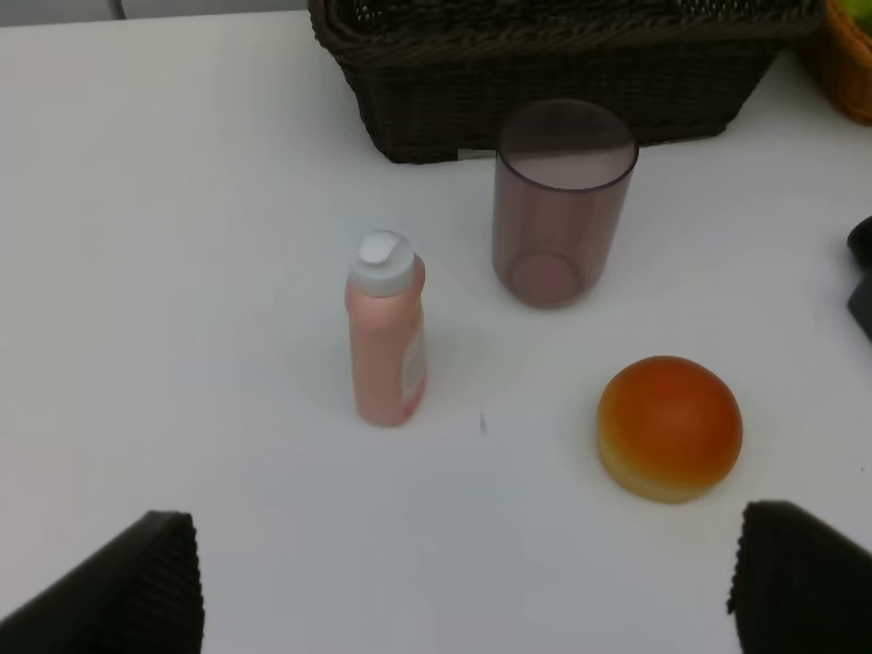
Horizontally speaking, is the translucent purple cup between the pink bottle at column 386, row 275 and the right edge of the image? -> yes
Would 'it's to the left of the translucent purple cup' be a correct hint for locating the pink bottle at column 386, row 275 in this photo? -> yes
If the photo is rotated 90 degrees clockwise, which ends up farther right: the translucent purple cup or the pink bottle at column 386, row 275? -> the translucent purple cup
